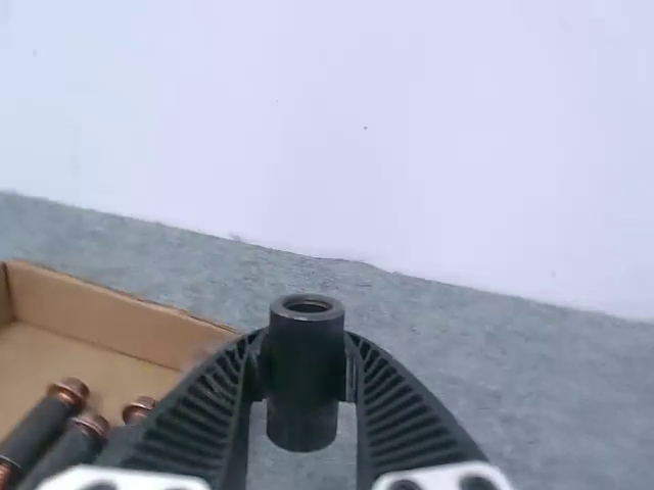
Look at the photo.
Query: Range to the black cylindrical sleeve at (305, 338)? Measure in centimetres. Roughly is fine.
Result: 11 cm
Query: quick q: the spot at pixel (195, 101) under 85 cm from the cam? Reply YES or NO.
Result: YES
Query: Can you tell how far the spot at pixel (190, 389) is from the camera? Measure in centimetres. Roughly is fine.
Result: 9 cm
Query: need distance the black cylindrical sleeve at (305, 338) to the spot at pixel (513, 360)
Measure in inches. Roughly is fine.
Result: 12 in
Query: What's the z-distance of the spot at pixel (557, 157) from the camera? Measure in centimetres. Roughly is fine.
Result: 43 cm
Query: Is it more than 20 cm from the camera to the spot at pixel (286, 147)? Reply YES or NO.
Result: YES
